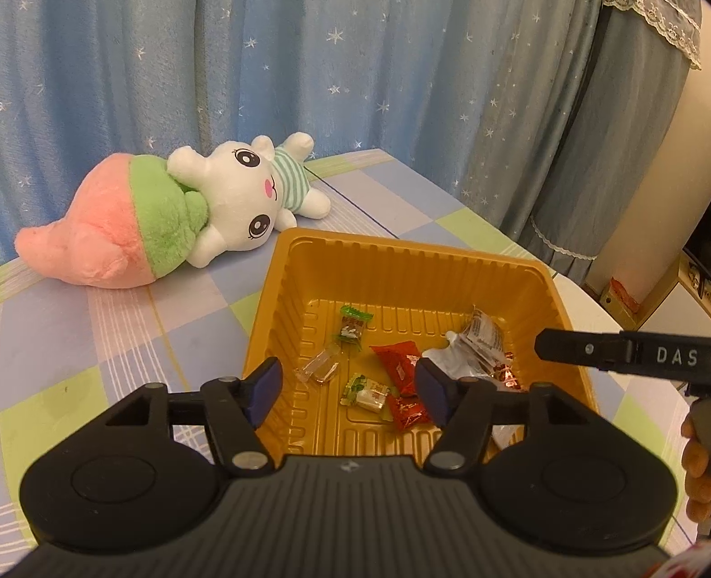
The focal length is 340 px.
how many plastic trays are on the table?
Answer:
There is one plastic tray.
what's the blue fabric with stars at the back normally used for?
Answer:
It's a curtain, normally used to block light or give privacy.
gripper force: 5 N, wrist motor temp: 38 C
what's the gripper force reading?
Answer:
5 N
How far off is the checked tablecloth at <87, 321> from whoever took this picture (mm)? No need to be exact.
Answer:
Close to 274 mm.
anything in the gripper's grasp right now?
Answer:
No, nothing
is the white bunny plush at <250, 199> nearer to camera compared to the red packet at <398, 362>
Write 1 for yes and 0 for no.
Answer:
0
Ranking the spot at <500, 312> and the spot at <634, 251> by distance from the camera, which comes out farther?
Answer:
I'd go with the spot at <634, 251>.
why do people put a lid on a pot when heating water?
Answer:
It keeps the heat in so the water boils faster.
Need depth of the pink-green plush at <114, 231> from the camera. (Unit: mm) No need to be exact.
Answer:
Roughly 237 mm.
